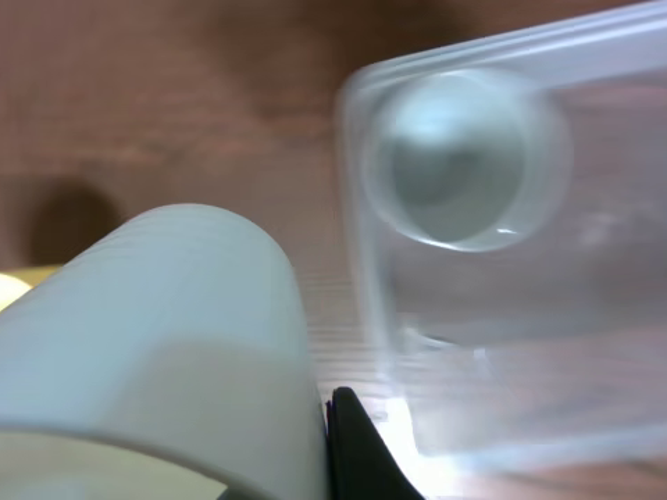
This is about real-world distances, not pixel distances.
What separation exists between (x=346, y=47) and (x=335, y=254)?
13.2cm

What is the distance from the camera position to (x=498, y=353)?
311mm

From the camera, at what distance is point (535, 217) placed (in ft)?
0.979

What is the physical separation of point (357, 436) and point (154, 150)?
0.272 meters

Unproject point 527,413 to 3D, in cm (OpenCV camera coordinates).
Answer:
(13.3, 11.2, 31.6)

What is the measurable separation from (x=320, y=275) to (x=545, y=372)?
167 mm

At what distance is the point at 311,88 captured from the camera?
0.947 ft

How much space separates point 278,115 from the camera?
0.291 metres

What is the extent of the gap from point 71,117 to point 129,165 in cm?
5.0

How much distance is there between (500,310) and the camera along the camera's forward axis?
1.006ft

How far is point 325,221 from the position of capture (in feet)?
0.984

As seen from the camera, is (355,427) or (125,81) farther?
(125,81)

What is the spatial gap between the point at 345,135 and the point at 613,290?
8.02 inches

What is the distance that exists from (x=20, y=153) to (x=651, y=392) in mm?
458

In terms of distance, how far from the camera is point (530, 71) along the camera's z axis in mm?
286

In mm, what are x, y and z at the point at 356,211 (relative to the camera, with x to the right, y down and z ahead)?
(15, -25, 299)

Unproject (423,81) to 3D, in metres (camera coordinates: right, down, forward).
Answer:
(0.056, -0.106, 0.286)

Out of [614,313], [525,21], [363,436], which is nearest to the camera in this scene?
[363,436]

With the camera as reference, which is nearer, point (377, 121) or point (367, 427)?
point (367, 427)

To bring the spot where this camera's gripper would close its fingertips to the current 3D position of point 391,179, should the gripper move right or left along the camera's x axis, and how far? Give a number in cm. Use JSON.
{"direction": "right", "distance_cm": 4.3}

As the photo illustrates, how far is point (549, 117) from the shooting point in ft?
0.950

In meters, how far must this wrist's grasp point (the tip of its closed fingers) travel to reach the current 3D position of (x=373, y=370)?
0.226

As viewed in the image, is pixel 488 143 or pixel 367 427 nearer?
pixel 367 427

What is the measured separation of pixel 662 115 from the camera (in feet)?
0.951

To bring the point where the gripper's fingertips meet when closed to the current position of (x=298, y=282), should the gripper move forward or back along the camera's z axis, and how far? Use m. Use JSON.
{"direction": "forward", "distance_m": 0.210}

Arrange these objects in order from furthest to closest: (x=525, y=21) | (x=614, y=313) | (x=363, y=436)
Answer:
(x=614, y=313), (x=525, y=21), (x=363, y=436)

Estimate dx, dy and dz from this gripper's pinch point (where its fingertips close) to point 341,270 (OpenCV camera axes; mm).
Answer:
(11, -20, 209)
